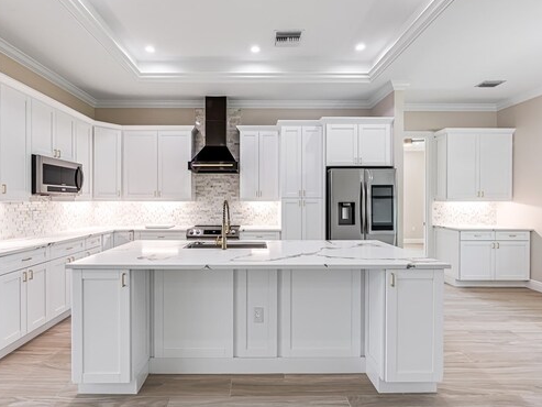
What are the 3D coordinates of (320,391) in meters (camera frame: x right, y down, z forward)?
(0.35, 1.34, 2.69)

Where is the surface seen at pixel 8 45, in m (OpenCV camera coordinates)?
(-2.77, -1.66, 3.79)

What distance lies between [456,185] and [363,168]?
1962 millimetres

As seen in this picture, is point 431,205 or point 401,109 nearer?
point 401,109

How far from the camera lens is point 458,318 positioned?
449cm

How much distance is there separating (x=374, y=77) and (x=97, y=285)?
426 cm

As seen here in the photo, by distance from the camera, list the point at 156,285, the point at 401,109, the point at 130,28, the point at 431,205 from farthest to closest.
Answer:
the point at 431,205 → the point at 401,109 → the point at 130,28 → the point at 156,285

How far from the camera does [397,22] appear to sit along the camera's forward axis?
12.9ft

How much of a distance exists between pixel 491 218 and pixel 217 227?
4.71m

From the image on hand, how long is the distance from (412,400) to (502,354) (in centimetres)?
139

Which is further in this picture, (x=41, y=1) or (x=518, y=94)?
(x=518, y=94)

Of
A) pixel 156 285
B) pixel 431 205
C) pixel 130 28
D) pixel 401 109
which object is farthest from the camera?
pixel 431 205

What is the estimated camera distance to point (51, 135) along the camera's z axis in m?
4.22

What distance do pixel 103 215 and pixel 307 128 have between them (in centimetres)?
355

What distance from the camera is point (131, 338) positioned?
2.48 metres

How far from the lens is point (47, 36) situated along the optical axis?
12.0ft

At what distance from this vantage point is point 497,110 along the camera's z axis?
665 centimetres

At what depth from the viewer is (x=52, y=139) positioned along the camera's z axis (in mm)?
4247

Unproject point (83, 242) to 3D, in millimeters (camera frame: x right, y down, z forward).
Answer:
(-2315, 479, 4474)

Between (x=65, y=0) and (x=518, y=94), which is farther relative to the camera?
(x=518, y=94)

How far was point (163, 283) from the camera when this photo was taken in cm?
287

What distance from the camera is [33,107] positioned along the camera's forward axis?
380cm

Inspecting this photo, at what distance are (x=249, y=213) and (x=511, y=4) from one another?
14.0 ft
